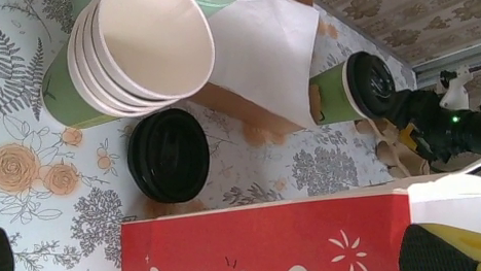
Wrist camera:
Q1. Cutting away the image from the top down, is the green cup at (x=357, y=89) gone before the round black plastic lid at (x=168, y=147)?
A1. yes

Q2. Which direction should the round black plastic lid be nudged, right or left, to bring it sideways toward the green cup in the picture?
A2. right

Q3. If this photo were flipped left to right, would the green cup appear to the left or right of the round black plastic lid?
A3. left

